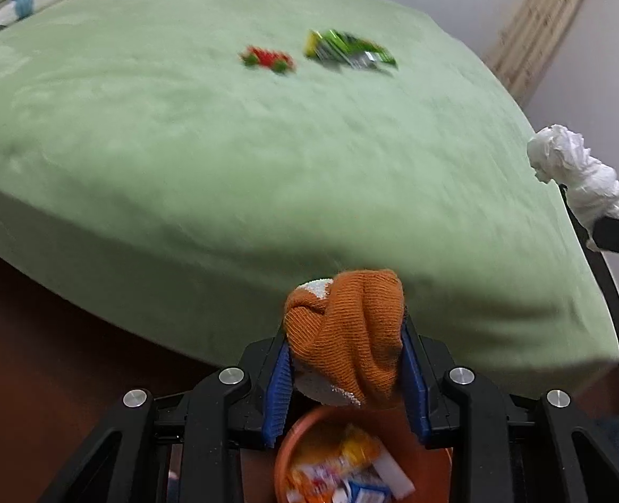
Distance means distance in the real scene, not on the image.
(1) Measure pixel x=306, y=36 to pixel x=545, y=311, straight line.
Solution: ~56.8 centimetres
(2) distance camera pixel x=380, y=218
Solution: ~23.4 centimetres
(3) Tell me the distance between the camera and pixel x=347, y=12.
Solution: ~76.7 centimetres
